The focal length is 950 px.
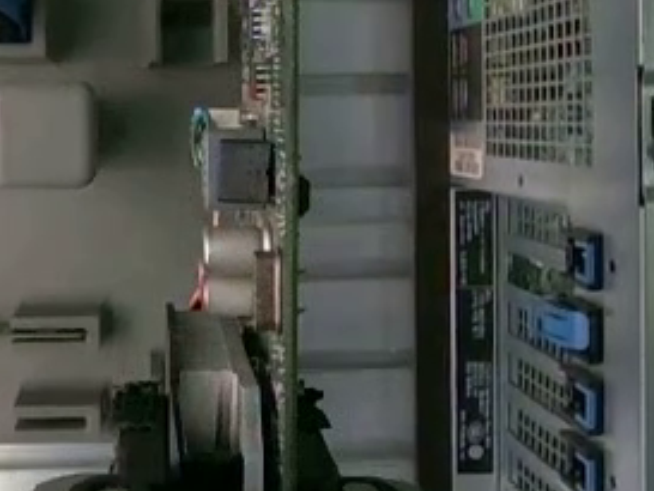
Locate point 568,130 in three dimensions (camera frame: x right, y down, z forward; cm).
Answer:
(7.0, -3.5, 29.1)

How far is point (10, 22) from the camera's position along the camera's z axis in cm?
32.0

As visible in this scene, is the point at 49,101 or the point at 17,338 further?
the point at 17,338

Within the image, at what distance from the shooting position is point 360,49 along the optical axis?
403 mm

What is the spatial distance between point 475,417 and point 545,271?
0.305ft

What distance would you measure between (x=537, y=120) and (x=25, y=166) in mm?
164

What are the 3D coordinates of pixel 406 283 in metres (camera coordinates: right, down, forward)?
(0.032, 0.016, 0.420)

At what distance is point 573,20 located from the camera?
284 millimetres

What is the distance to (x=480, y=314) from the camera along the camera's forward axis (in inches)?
16.22

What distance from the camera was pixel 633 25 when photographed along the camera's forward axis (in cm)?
25.1

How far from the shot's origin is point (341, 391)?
0.422m

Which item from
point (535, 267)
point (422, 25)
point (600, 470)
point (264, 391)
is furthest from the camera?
point (422, 25)

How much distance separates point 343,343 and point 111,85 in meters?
0.149

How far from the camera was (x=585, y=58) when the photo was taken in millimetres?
278

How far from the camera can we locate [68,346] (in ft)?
1.225

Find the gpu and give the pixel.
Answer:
[271,188]

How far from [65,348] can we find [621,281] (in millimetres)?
227

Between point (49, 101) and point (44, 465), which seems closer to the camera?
point (49, 101)
